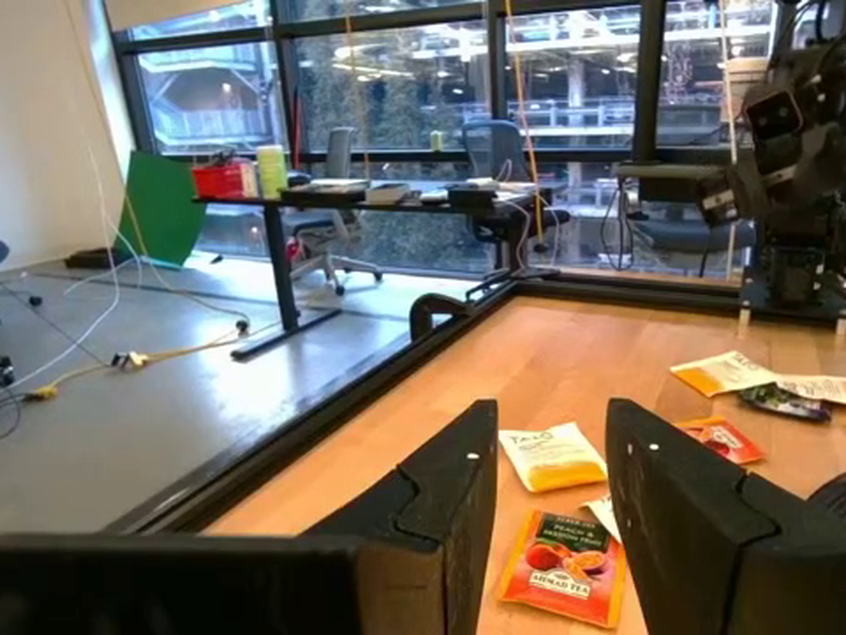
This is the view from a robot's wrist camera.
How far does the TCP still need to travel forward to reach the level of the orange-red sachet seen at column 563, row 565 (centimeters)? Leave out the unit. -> 16.2
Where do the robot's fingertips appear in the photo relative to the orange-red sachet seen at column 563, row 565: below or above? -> above
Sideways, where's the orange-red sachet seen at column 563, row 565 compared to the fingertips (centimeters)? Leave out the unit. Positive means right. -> 2.3
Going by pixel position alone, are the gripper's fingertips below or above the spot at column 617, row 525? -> above
